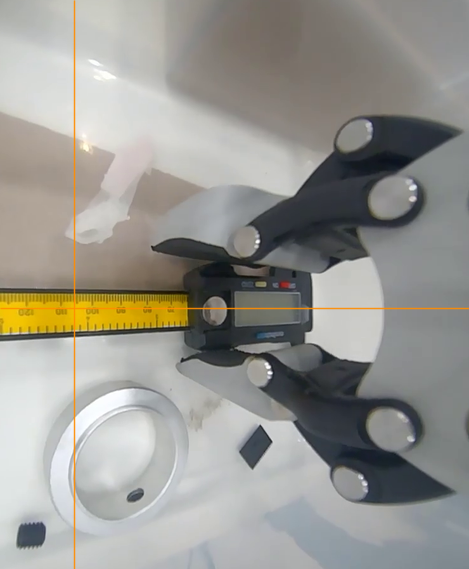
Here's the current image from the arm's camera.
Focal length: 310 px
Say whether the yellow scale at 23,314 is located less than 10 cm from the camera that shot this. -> yes
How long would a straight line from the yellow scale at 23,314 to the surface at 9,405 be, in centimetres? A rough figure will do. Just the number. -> 3
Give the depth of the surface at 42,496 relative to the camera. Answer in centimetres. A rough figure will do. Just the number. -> 8
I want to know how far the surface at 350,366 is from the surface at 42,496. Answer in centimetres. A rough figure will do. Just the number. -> 10
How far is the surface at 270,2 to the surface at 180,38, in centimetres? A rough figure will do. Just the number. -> 3
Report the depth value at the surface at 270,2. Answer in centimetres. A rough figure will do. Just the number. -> 10
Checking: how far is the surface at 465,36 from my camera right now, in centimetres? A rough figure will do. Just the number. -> 11
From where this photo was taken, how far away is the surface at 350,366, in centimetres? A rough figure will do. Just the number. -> 9
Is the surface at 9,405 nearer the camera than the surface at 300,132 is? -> yes
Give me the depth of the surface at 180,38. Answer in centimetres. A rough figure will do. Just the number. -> 11
